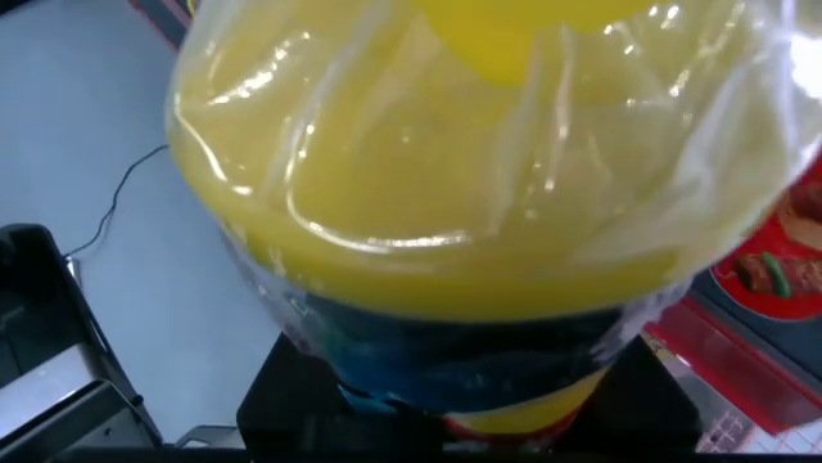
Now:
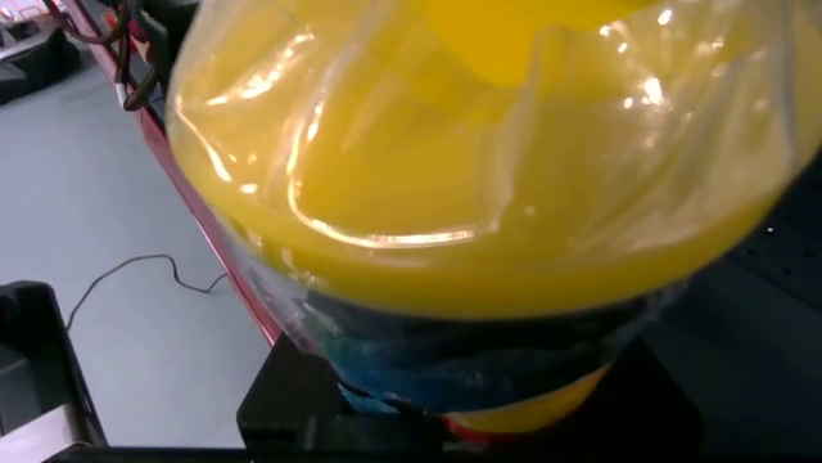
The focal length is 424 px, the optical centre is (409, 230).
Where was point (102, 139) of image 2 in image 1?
[112, 41]
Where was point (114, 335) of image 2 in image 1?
[154, 212]
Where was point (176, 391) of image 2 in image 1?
[217, 254]
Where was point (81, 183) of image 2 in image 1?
[99, 83]
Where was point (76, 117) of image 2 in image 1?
[82, 20]
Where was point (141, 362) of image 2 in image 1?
[182, 232]
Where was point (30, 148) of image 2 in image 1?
[42, 52]
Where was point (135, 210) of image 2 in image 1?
[156, 105]
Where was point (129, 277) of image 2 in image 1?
[159, 163]
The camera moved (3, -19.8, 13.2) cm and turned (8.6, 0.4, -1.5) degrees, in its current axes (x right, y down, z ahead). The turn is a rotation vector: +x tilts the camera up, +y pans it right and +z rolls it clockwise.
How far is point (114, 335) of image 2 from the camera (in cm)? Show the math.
Same point in image 1: (154, 212)
Lens distortion: small
Corrected for the turn = (154, 212) rotated by (-8.6, -0.4, 1.5) degrees = (149, 269)
Shift in y = 269 − 335 = -66 px
Pixels from centre = 269 − 230 = 39 px
Depth = (focal length × move down − pixels from centre × move ahead) ÷ shift = (424 × (-19.8) − 39 × 13.2) ÷ (-66) = (-8395.2 − 514.8) ÷ (-66) = -8910 ÷ (-66) = 135.0 cm
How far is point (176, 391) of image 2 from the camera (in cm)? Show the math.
Same point in image 1: (217, 254)
Lens distortion: small
Corrected for the turn = (217, 254) rotated by (-8.6, -0.4, 1.5) degrees = (208, 314)
Shift in y = 314 − 391 = -77 px
Pixels from centre = 314 − 230 = 84 px
Depth = (focal length × move down − pixels from centre × move ahead) ÷ shift = (424 × (-19.8) − 84 × 13.2) ÷ (-77) = (-8395.2 − 1108.8) ÷ (-77) = -9504 ÷ (-77) = 123.4 cm
